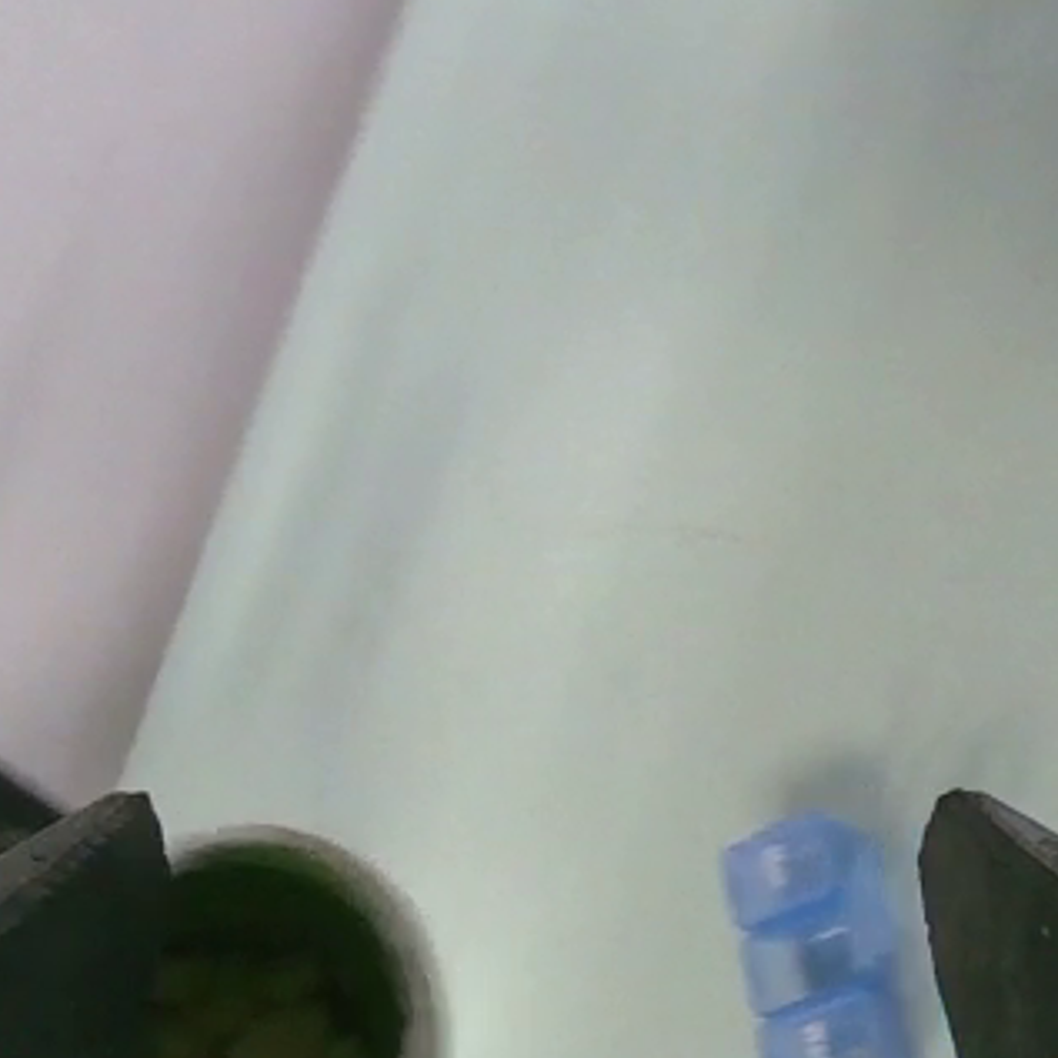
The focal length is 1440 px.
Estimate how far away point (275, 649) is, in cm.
73.8
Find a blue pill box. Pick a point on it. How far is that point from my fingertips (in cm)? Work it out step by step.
Where the fingertips would meet: pixel (544, 826), depth: about 14.9 cm
Blue pill box: pixel (809, 962), depth: about 43.4 cm
Ahead = object depth - fingertip depth = 43.4 - 14.9 = 28.5 cm
Right of the fingertips: about 7.9 cm
Down from the fingertips: about 7.4 cm
Distance = sqrt(ahead^2 + right^2 + down^2) = sqrt(28.5^2 + 7.9^2 + 7.4^2) = 30.5 cm
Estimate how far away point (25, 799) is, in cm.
22.8
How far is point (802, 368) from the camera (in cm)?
53.3
